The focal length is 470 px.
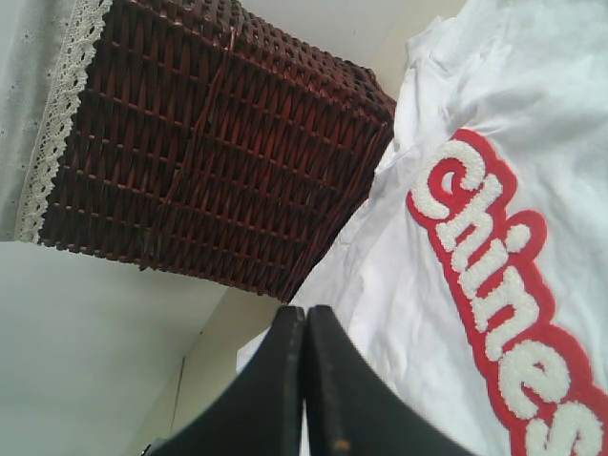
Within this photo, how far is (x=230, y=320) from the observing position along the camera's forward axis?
93.5cm

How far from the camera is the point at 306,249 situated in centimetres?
57.7

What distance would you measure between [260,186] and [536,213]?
29.1 centimetres

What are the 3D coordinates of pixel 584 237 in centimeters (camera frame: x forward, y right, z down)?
(26.7, 15.7, 0.5)

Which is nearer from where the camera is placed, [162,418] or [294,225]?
[294,225]

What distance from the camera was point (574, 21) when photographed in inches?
12.78

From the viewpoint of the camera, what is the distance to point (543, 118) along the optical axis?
12.47 inches

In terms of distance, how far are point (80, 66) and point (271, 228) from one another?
0.834 ft

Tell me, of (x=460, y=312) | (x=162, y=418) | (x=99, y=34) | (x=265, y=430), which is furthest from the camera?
(x=162, y=418)

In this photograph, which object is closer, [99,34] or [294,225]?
[99,34]

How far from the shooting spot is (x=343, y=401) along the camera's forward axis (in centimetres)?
7.6

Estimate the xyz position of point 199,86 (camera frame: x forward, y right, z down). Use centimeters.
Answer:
(44.2, -9.9, -13.4)

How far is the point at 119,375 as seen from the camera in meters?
1.167

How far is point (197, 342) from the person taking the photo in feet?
3.615

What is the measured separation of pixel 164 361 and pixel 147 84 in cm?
88.1

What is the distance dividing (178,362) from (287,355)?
115.7 centimetres

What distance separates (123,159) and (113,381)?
0.881 meters

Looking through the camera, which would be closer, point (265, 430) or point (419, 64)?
point (265, 430)

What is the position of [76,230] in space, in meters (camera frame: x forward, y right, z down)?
(0.508, -0.244, 0.002)

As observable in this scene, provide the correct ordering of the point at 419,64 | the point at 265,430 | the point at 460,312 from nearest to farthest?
the point at 265,430
the point at 460,312
the point at 419,64

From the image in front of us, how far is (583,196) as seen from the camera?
0.275 m

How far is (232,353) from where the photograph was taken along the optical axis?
2.767 feet

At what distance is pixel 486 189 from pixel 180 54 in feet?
0.946
